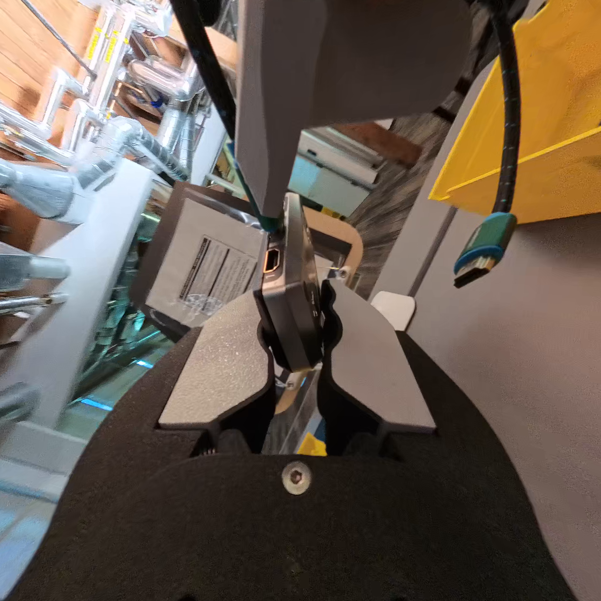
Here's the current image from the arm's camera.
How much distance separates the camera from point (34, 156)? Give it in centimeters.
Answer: approximately 236.9cm
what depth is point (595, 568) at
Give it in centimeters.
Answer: approximately 14.6cm
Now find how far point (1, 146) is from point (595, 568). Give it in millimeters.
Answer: approximately 3620mm
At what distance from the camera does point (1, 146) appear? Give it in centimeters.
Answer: approximately 211.3cm
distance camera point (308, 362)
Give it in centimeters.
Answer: approximately 9.4cm
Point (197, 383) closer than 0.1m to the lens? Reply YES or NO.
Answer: YES
